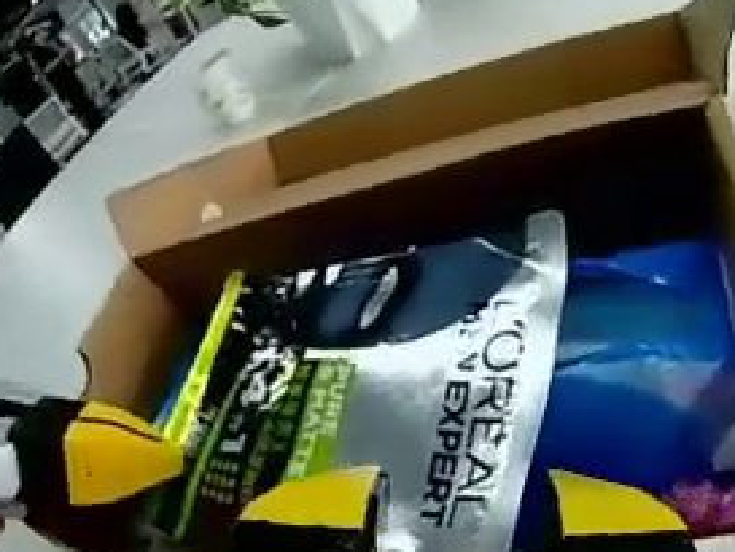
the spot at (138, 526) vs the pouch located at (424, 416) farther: the spot at (138, 526)
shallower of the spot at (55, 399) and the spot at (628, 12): the spot at (55, 399)
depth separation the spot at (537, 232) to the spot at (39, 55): 4449mm
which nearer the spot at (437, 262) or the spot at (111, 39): the spot at (437, 262)
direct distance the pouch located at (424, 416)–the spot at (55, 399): 161mm
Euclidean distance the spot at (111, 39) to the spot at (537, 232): 5929mm
